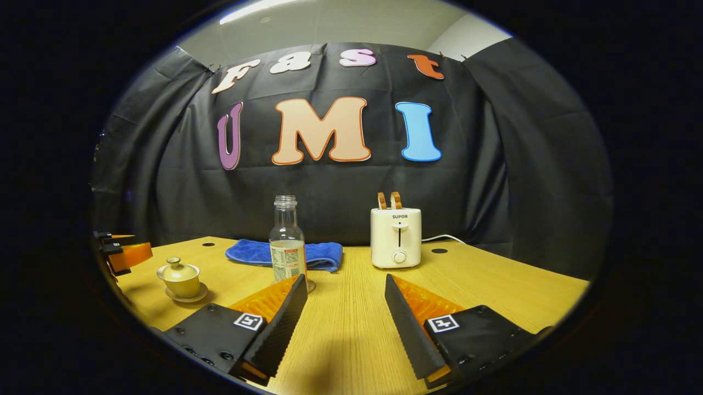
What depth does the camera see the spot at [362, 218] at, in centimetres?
About 63.9 centimetres from the camera.

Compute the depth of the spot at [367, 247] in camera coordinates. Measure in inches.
Depth: 25.3 inches.

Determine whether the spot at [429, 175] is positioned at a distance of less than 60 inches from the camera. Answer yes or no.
yes

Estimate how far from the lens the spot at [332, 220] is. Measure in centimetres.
About 64.4 centimetres from the camera.

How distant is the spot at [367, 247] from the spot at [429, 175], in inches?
~15.1 inches

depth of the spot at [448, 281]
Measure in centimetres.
Looks like 29.4 centimetres.

